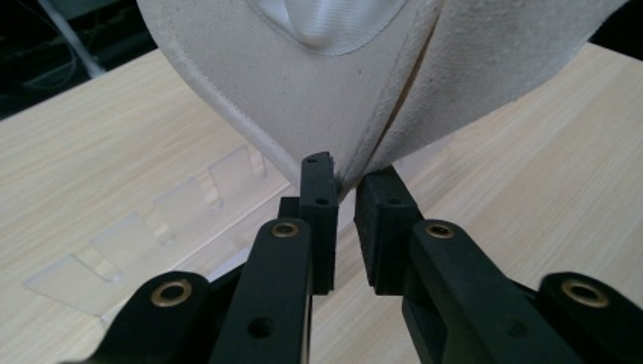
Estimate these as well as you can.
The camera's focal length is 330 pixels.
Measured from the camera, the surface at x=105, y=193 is 11in away.
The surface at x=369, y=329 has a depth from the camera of 8in.
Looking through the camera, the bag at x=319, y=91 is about 5in away.
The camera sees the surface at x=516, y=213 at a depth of 10in.
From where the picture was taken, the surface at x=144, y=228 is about 8in away.
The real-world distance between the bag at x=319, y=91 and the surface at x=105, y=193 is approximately 10in.
